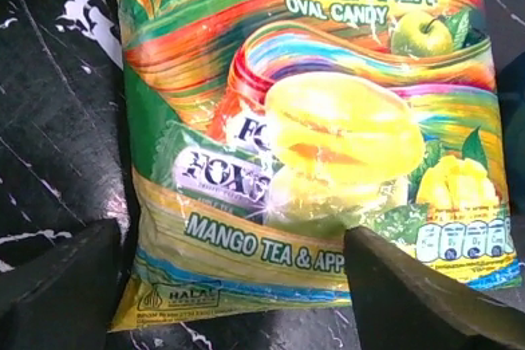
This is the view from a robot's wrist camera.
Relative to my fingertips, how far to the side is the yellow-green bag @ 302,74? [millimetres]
Right by 20 millimetres

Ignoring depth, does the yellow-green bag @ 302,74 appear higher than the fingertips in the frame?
Yes

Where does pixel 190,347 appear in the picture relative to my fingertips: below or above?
Below

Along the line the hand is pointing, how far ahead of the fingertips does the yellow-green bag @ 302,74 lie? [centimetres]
3.2 centimetres

